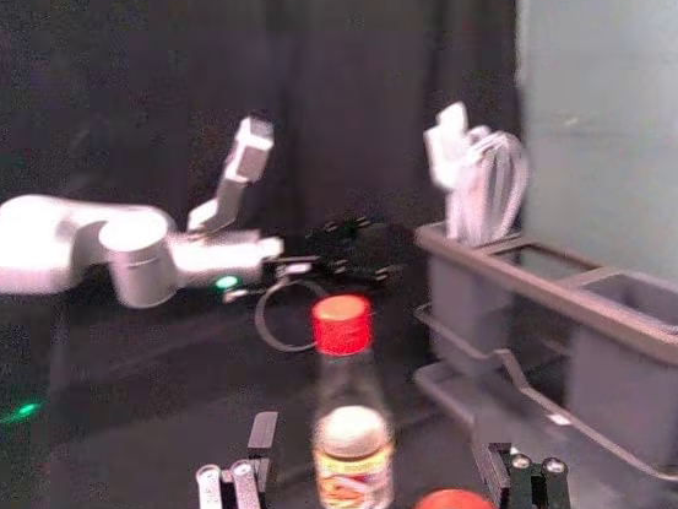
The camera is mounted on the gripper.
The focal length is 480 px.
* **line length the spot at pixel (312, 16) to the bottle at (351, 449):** 79cm
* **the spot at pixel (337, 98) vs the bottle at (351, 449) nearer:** The bottle at (351, 449)
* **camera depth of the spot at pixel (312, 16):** 85cm
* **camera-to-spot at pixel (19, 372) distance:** 85cm
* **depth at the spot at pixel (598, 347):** 28cm
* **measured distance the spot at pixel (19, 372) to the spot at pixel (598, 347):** 93cm
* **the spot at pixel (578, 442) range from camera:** 32cm
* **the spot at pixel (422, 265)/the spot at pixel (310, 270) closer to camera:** The spot at pixel (310, 270)
